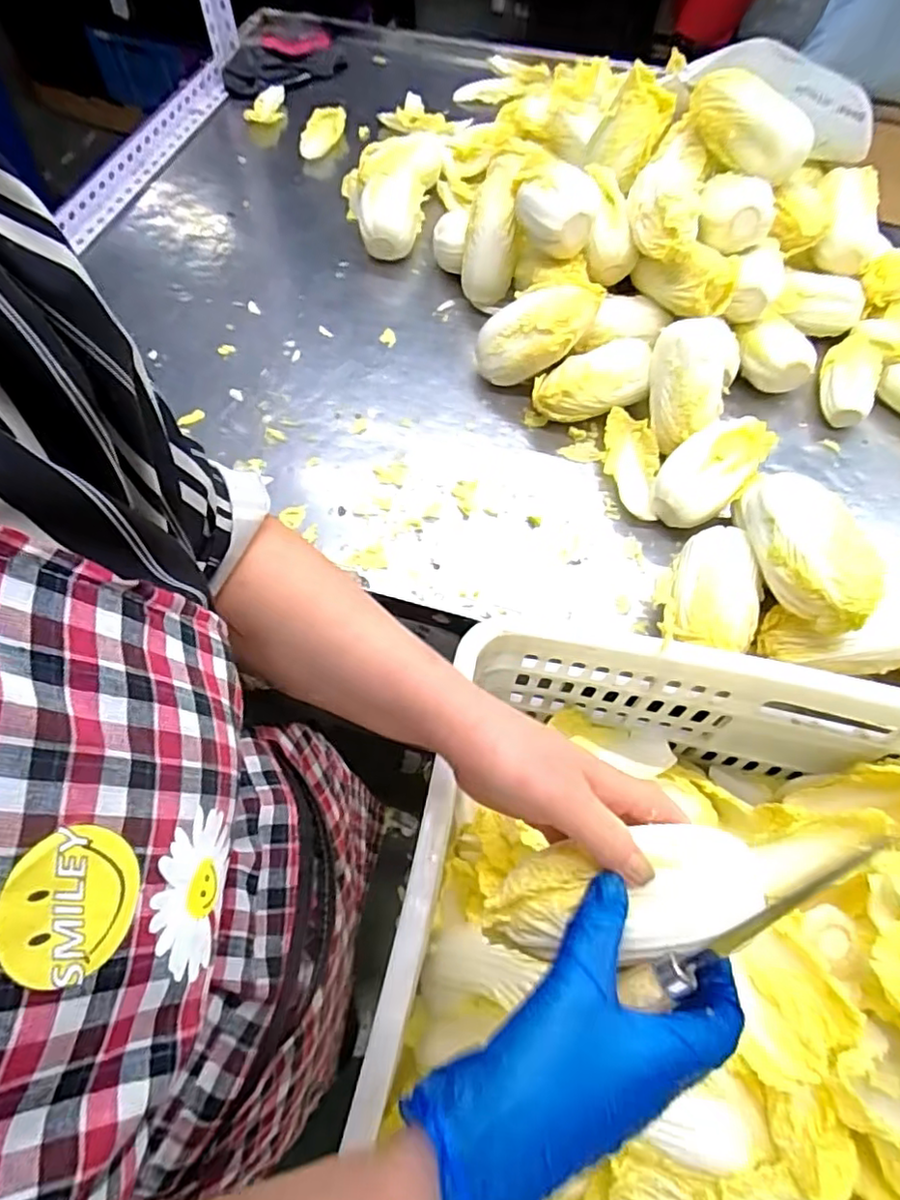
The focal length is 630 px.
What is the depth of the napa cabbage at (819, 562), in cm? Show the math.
Edges: (754, 478), (863, 624)
True span ≈ 15.6 cm
Apparent span = √((863 - 754)² + (624 - 478)²) = 182 px
Distance from the camera = focal length · true span / apparent span = 630 · 15.6 / 182 = 54.0 cm
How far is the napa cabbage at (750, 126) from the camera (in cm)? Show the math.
Edges: (693, 86), (801, 167)
True span ≈ 14.8 cm
Apparent span = √((801 - 693)² + (167 - 86)²) = 135 px
Distance from the camera = focal length · true span / apparent span = 630 · 14.8 / 135 = 69.1 cm
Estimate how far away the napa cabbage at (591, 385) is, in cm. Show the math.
Edges: (531, 403), (650, 363)
True span ≈ 13.8 cm
Apparent span = √((650 - 531)² + (403 - 363)²) = 126 px
Distance from the camera = focal length · true span / apparent span = 630 · 13.8 / 126 = 69.0 cm
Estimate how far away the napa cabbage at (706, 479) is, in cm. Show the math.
Edges: (754, 418), (665, 525)
True span ≈ 14.0 cm
Apparent span = √((754 - 665)² + (525 - 418)²) = 139 px
Distance from the camera = focal length · true span / apparent span = 630 · 14.0 / 139 = 63.5 cm
